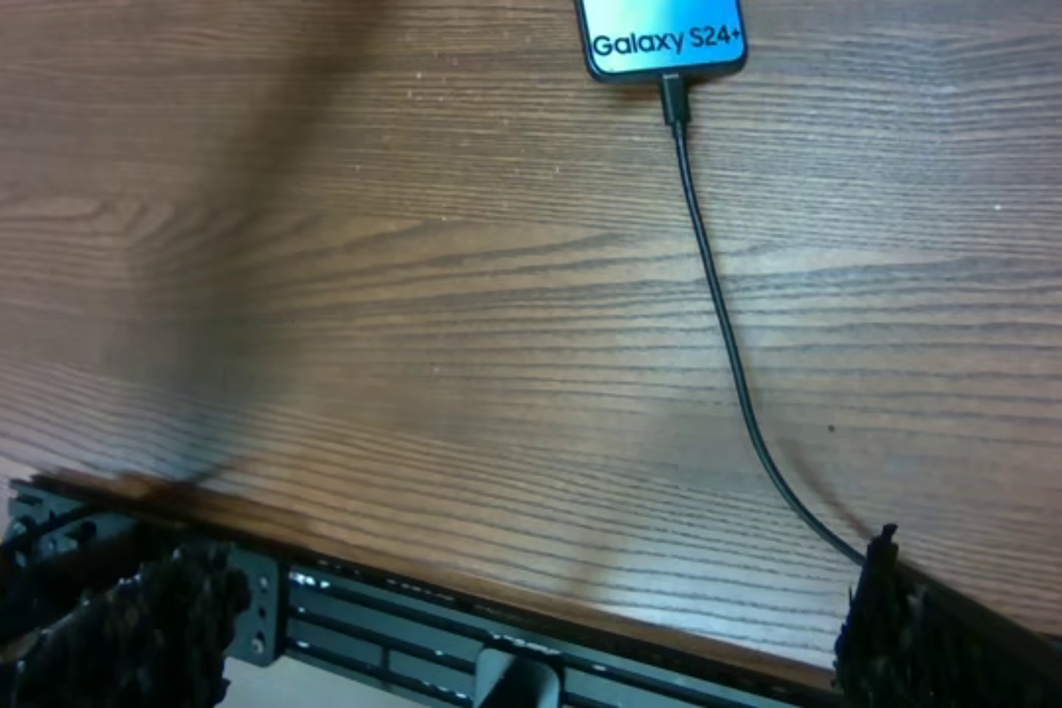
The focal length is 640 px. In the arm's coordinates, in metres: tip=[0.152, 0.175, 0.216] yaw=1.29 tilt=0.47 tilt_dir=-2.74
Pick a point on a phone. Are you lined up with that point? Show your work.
Phone: pixel (651, 38)
Going straight down, the gripper lands at: (693, 394)
Gap right in the picture: about -0.020 m
Gap up in the picture: about 0.166 m
Picture right, in the arm's axes = (cos(yaw), sin(yaw)) = (cos(1.29), sin(1.29)) = (0.277, 0.961)
Picture up, in the arm's axes = (-sin(yaw), cos(yaw)) = (-0.961, 0.277)
Move = gap right * picture right + gap up * picture up = -0.020 * (0.277, 0.961) + 0.166 * (-0.961, 0.277) = (-0.165, 0.027) m
Goal = tip + move = (0.152, 0.175) + (-0.165, 0.027) = (-0.013, 0.202) m
Distance to move = sqrt((-0.165)^2 + 0.027^2) = 0.167 m
Lined up (within 0.02 m)? 0.167 >= 0.02, so no
